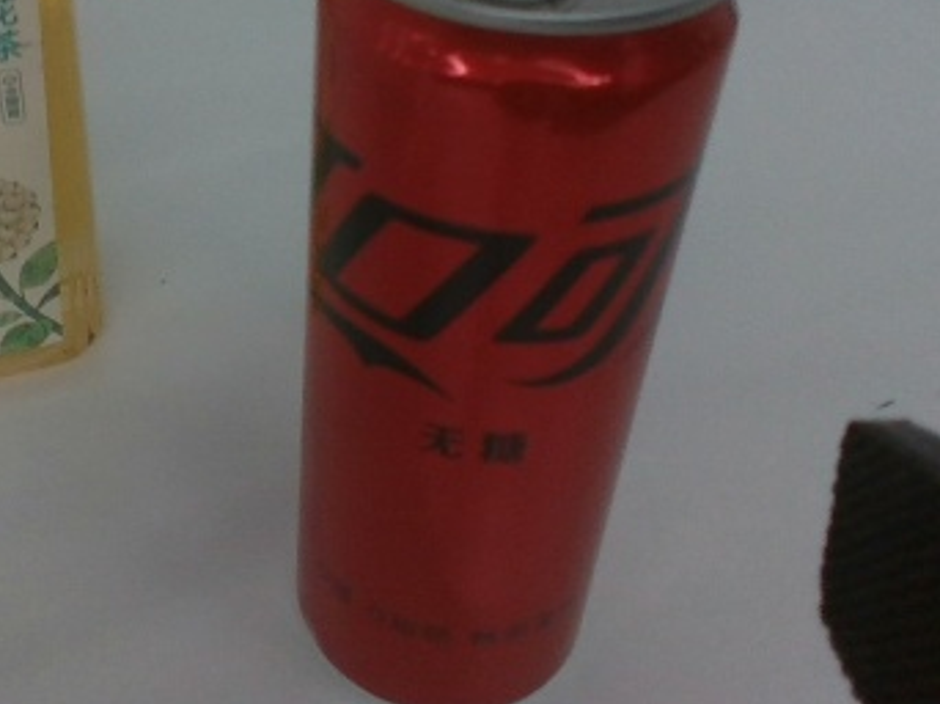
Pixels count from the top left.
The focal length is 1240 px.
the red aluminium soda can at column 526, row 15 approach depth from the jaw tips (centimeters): 4.6
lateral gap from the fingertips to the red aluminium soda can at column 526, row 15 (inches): 0.9 right
